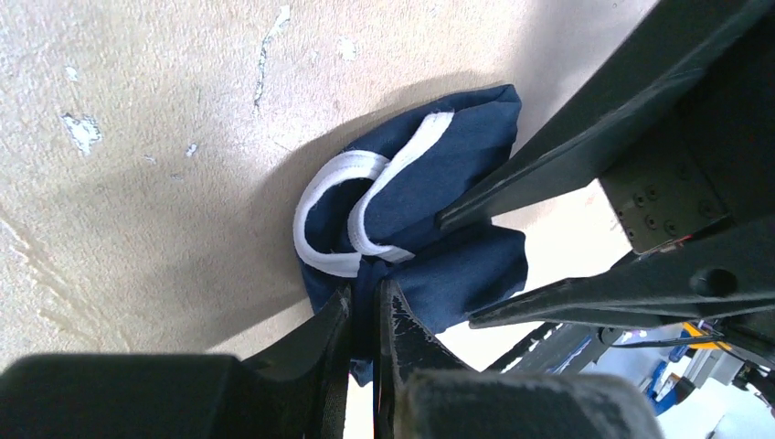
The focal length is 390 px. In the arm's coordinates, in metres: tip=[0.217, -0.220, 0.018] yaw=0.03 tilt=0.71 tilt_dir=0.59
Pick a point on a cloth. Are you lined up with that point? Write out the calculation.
Cloth: at (369, 240)
Where the gripper would land if lowered vertically: (352, 271)
Error right in the picture ≈ 0.004 m
Error up in the picture ≈ 0.018 m
Picture right, in the arm's axes = (cos(yaw), sin(yaw)) = (cos(0.03), sin(0.03)) = (1.000, 0.030)
Picture up, in the arm's axes = (-sin(yaw), cos(yaw)) = (-0.030, 1.000)
Move = error right × picture right + error up × picture up = 0.004 × (1.000, 0.030) + 0.018 × (-0.030, 1.000) = (0.003, 0.018) m
Goal = tip + move = (0.217, -0.220) + (0.003, 0.018) = (0.220, -0.202) m
Distance to move = √(0.003² + 0.018²) = 0.018 m
Lined up (within 0.02 m)? 0.018 < 0.02, so yes
